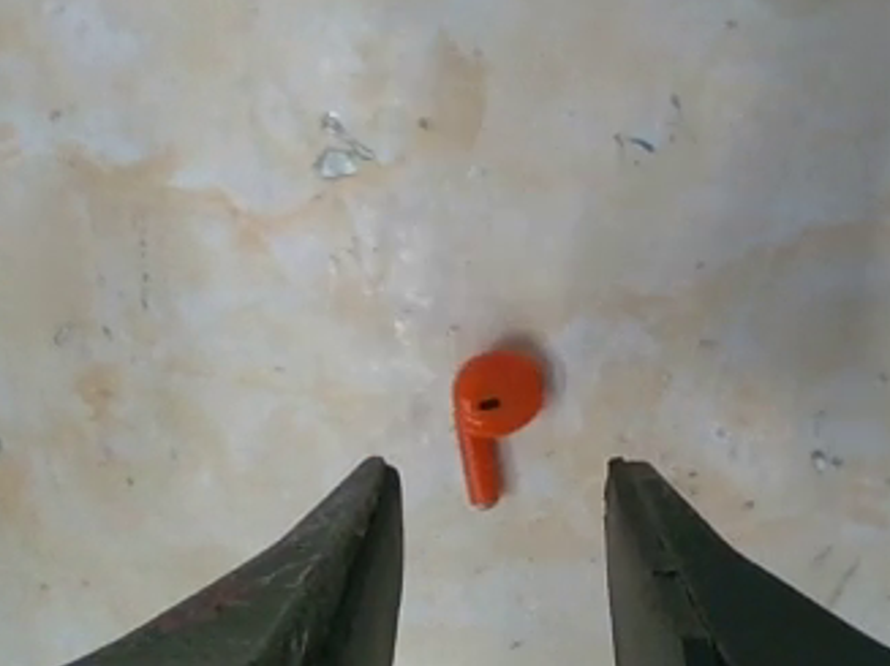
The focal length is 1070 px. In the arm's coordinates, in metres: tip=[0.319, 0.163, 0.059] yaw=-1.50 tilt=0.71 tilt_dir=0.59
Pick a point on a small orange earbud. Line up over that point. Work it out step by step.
Small orange earbud: at (496, 390)
Where the gripper would land: (611, 384)
Error right in the picture ≈ -0.020 m
Error up in the picture ≈ -0.003 m
Picture right, in the arm's axes = (cos(yaw), sin(yaw)) = (cos(-1.50), sin(-1.50)) = (0.071, -0.997)
Picture up, in the arm's axes = (-sin(yaw), cos(yaw)) = (0.997, 0.071)
Move = error right × picture right + error up × picture up = -0.020 × (0.071, -0.997) + (-0.003) × (0.997, 0.071) = (-0.004, 0.020) m
New position = tip + move = (0.319, 0.163) + (-0.004, 0.020) = (0.315, 0.183) m
Length of the move = √((-0.004)² + 0.020²) = 0.02040 m
Lined up to begin with (within 0.02 m)? 0.02040 ≥ 0.02, so no
